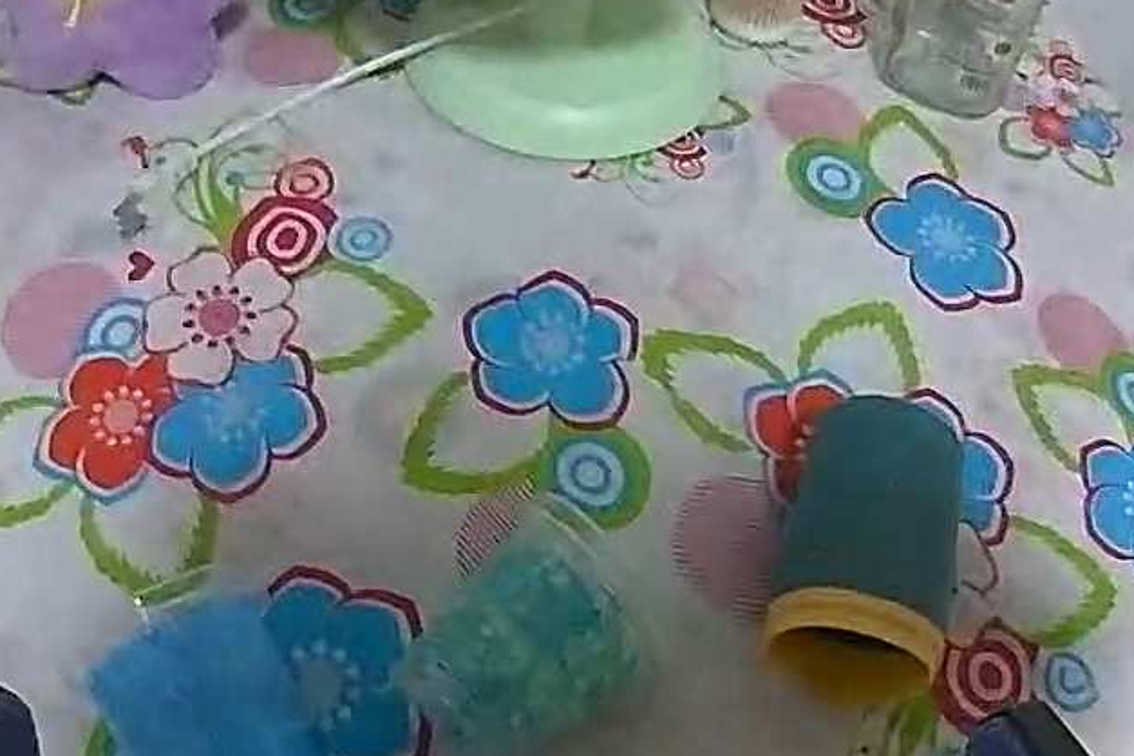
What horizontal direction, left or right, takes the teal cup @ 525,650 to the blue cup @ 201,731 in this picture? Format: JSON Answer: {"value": "left"}
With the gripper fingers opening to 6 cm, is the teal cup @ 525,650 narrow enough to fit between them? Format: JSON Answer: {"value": false}
